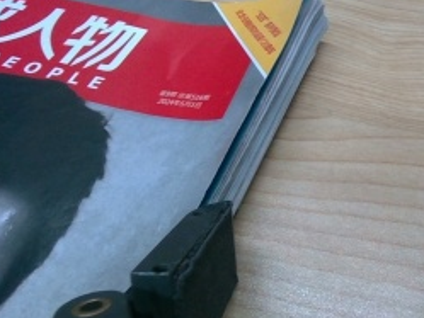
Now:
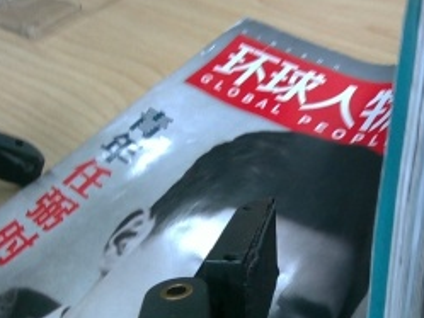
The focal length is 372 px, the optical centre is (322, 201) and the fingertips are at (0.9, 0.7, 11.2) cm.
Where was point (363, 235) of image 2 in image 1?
[47, 192]
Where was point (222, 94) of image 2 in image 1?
out of view
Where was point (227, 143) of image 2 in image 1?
out of view
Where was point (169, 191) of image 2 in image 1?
out of view
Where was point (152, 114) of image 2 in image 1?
out of view
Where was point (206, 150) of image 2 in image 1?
out of view
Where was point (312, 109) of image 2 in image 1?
[4, 42]
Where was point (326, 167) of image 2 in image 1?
[10, 107]
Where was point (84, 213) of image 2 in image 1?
out of view
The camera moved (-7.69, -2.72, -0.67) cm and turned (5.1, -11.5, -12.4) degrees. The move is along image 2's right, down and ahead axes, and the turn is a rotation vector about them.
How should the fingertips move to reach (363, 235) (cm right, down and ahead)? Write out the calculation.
Match in image 1: (47, 192)
Lens distortion: small
Corrected for the turn = (47, 192) rotated by (-5.1, 11.5, 12.4) degrees = (153, 180)
Parallax in x = 153 - 363 = -210 px
Pixels from centre = 153 - 322 = -169 px
Depth = (focal length · move right - pixels from centre · move ahead) / parallax = (372 · (-7.69) - (-169) · (-0.67)) / (-210) = (-2860.68 - 113.23) / (-210) = -2973.91 / (-210) = 14.2 cm
Right of the camera = (x - centre x) · depth / focal length = (363 - 322) · 14.2 / 372 = 1.6 cm
Down from the camera = (y - centre y) · depth / focal length = (235 - 201) · 14.2 / 372 = 1.3 cm
Offset = (right, down, depth) - fingertips = (1.6, 1.3, 14.2) - (0.9, 0.7, 11.2) = (0.7, 0.6, 3.0) cm
Would the fingertips close on that exact spot? no
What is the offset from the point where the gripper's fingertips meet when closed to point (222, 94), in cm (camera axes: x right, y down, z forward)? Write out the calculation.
Match in image 1: out of view, so can't triangulate
Depth by eye ≈ 19.5 cm
Right of the camera = (x - centre x) · depth / focal length = (222 - 322) · 19.5 / 372 = -5.2 cm
Down from the camera = (y - centre y) · depth / focal length = (94 - 201) · 19.5 / 372 = -5.6 cm
Offset = (right, down, depth) - fingertips = (-5.2, -5.6, 19.5) - (0.9, 0.7, 11.2) = (-6.1, -6.3, 8.3) cm
Would the fingertips close on that exact spot? no
